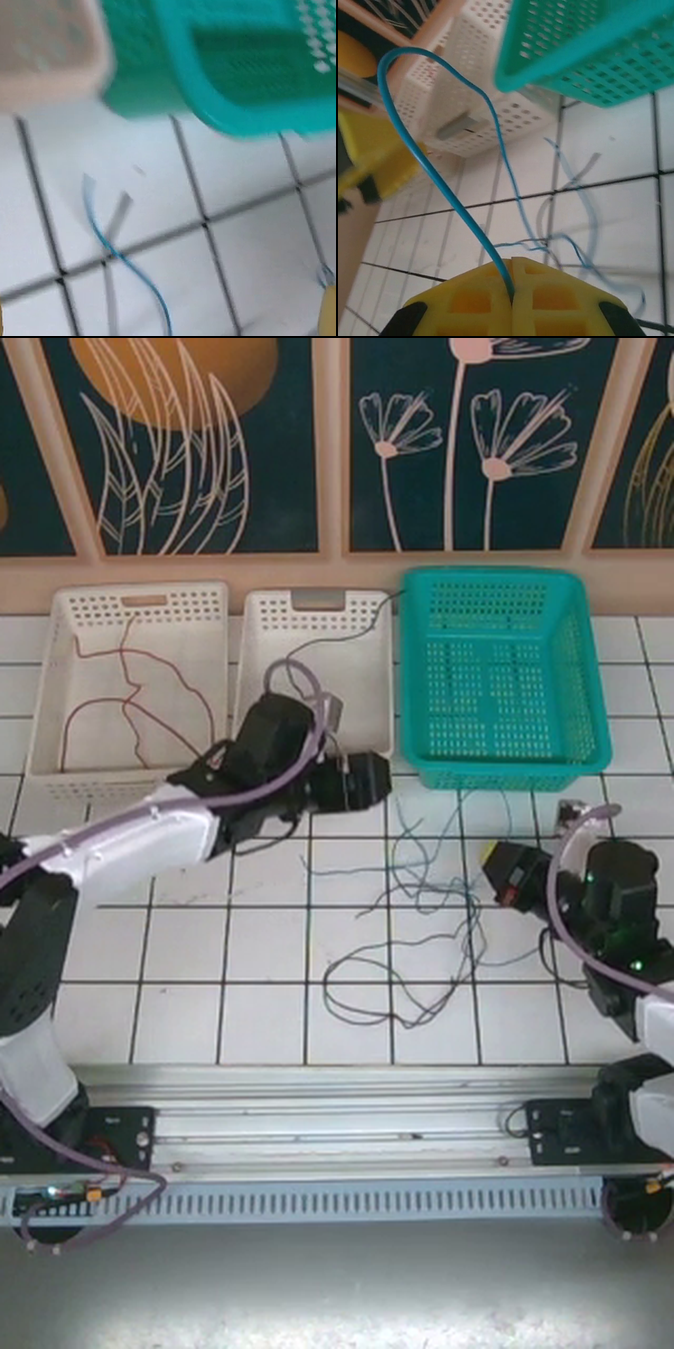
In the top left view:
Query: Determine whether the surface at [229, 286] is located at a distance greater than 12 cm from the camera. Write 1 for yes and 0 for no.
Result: 1
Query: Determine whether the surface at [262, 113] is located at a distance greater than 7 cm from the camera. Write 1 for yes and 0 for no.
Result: 1
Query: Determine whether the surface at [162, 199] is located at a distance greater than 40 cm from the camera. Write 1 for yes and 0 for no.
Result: 0
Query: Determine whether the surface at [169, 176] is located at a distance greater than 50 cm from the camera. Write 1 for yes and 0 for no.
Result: 0
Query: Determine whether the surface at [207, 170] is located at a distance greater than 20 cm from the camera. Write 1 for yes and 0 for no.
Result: 1
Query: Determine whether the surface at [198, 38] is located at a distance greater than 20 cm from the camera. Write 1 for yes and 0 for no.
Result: 1
